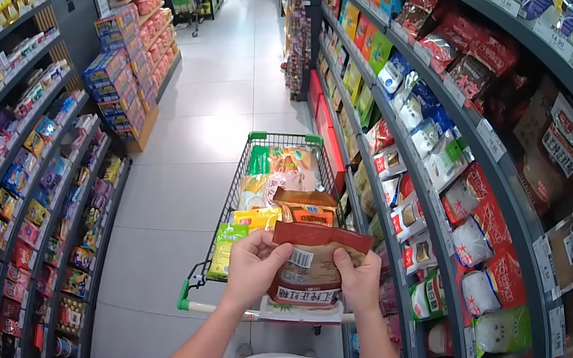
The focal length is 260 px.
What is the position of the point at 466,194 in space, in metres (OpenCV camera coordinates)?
(0.511, 0.051, 0.609)

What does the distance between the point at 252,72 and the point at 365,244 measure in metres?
2.959

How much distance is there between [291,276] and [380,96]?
87.0 centimetres

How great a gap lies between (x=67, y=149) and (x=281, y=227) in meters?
1.644

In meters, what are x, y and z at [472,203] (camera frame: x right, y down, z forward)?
(0.521, 0.075, 0.588)

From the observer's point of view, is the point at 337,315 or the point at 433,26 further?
the point at 433,26

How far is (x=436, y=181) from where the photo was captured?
68.1 centimetres

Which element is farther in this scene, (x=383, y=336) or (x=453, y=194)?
(x=453, y=194)

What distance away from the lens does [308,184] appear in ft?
3.472

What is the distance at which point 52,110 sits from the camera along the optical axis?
1.054 m

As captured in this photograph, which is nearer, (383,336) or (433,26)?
(383,336)

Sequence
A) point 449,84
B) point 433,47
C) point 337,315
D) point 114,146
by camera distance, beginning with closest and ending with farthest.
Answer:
1. point 337,315
2. point 449,84
3. point 433,47
4. point 114,146

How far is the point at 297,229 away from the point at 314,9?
80.51 inches

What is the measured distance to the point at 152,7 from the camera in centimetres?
202.0

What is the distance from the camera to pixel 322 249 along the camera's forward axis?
374mm

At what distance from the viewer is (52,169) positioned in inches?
40.47

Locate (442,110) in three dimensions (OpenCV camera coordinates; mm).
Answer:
(502, -207, 706)

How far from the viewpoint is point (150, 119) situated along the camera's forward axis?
2185 millimetres

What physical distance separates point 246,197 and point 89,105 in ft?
4.976

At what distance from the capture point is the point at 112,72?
4.630 ft

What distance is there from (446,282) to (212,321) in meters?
0.597

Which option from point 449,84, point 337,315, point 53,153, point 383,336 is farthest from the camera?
point 53,153

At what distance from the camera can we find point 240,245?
0.365 m
